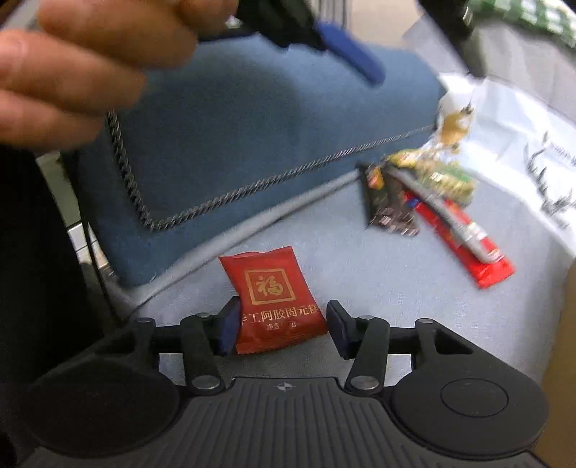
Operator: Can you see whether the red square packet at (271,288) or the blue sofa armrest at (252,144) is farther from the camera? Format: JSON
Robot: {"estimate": "blue sofa armrest"}
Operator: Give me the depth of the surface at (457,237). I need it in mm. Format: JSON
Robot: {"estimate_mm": 218}
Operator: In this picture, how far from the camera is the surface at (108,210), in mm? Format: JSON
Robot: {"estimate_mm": 144}
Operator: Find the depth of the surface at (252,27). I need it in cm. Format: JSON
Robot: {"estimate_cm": 11.4}
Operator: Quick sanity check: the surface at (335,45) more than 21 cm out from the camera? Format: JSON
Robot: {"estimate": false}
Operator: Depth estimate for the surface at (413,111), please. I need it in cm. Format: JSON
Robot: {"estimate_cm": 33.9}
